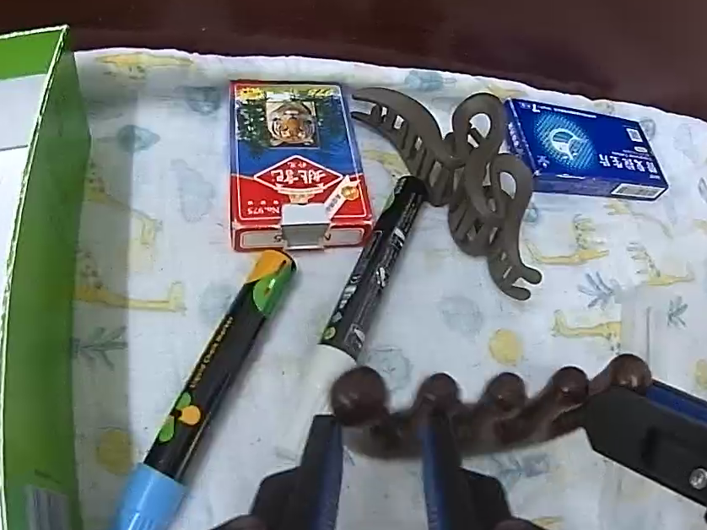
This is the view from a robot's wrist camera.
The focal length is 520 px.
the red card box at (298, 164)_width	5.6 cm
nearer the camera, the open green box at (44, 273) or the white cap at (372, 273)	the open green box
the red card box at (298, 164) depth from viewpoint	21.0 cm
lens-to-blue cap at (147, 514) distance	14.3 cm
the blue carton at (583, 148) camera depth	27.2 cm
